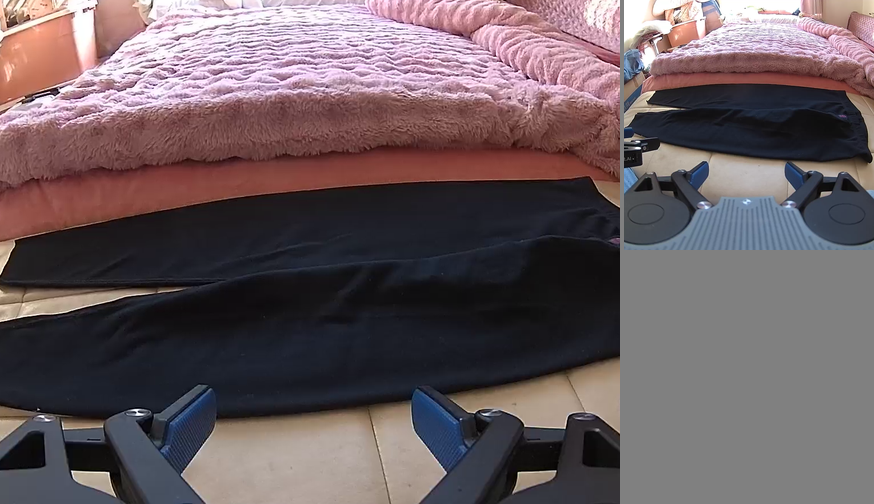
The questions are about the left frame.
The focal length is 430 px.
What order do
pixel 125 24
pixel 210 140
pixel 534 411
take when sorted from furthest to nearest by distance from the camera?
pixel 125 24 → pixel 210 140 → pixel 534 411

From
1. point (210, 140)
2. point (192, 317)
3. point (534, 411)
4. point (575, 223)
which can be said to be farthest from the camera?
point (210, 140)

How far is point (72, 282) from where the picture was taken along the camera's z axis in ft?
1.491

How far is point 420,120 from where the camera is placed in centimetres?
63.9

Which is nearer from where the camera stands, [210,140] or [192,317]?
[192,317]

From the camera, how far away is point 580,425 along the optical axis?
0.081 metres

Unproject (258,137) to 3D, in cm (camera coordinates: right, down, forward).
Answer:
(-7.5, -17.1, 61.4)

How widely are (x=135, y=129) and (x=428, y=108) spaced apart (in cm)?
45.6

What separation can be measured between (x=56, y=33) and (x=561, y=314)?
2040 millimetres

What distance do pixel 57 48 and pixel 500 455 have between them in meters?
2.095

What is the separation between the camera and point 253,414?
0.323 m

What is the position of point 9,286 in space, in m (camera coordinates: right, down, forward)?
(-0.400, 0.035, 0.461)

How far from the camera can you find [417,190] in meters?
0.586

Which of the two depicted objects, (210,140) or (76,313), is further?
(210,140)

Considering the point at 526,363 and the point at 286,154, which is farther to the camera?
the point at 286,154

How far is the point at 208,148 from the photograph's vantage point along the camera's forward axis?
2.000ft

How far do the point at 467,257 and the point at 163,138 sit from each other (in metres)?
0.452

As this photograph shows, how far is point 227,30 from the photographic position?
57.83 inches

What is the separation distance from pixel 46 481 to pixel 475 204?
0.580 metres

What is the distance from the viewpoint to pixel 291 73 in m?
0.748

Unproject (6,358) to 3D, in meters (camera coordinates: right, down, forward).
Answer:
(-0.331, 0.108, 0.365)

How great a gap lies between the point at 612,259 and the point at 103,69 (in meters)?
1.544

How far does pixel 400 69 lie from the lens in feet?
2.987
